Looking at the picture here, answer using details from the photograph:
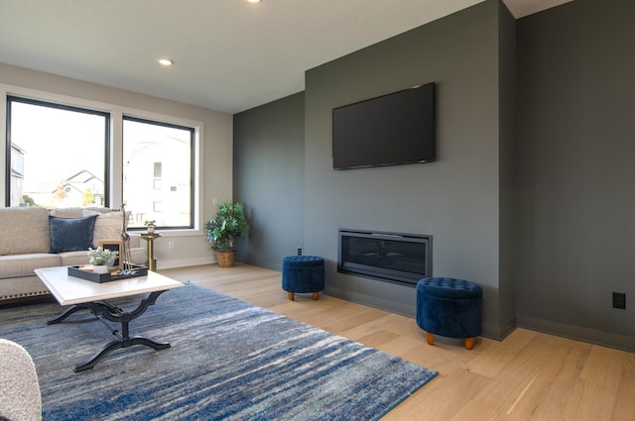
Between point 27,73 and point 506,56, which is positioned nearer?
point 506,56

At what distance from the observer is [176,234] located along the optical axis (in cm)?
548

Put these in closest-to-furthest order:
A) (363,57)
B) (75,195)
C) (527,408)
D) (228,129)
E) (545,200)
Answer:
1. (527,408)
2. (545,200)
3. (363,57)
4. (75,195)
5. (228,129)

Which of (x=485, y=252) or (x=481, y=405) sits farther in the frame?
(x=485, y=252)

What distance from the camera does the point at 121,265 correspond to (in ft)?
8.84

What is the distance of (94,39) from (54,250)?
2218mm

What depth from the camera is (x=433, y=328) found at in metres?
2.44

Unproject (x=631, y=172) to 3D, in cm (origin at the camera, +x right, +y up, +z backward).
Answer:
(222, 27, -241)

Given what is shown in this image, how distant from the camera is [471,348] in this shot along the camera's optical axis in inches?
95.4

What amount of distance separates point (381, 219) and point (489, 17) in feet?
6.16

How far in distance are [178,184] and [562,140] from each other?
5.27m

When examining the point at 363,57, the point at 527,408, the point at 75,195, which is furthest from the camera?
the point at 75,195

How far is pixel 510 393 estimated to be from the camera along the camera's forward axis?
1.83 meters

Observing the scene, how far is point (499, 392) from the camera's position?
1.84 m

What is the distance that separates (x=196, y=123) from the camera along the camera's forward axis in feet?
18.7

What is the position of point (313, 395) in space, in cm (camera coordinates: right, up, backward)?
(-2, -97, -177)

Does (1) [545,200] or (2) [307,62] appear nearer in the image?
(1) [545,200]

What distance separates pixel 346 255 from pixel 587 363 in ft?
6.99

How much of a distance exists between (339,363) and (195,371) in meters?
0.87

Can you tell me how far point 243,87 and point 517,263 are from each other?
3958 mm

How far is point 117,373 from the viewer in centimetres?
200

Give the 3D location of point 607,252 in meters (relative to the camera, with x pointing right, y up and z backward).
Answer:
(2.14, -0.31, -2.51)

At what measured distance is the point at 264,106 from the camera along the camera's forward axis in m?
5.54
